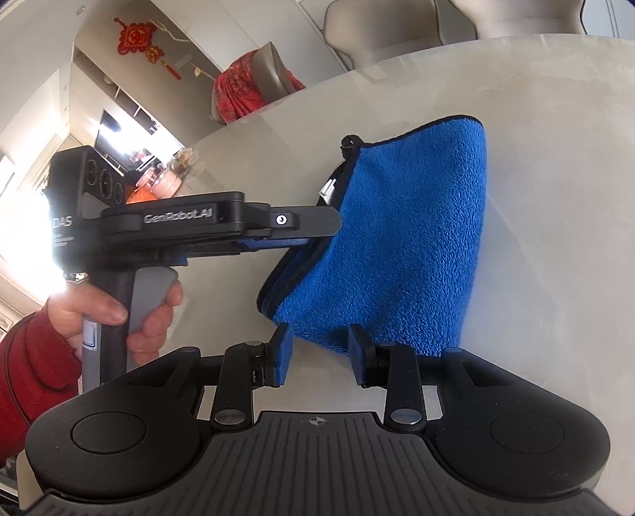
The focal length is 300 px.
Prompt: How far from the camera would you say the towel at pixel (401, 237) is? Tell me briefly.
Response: Close to 0.182 m.

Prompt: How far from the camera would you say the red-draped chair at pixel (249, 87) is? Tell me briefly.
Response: Close to 1.020 m.

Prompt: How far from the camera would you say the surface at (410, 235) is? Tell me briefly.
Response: Close to 0.178 m.

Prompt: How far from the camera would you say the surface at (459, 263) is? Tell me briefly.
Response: Close to 0.153 m.

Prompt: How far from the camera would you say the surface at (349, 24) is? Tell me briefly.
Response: Close to 0.793 m.

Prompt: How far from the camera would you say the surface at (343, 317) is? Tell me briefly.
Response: Close to 0.180 m.

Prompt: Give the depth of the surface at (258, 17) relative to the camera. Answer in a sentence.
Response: The surface at (258, 17) sits about 1.049 m away.

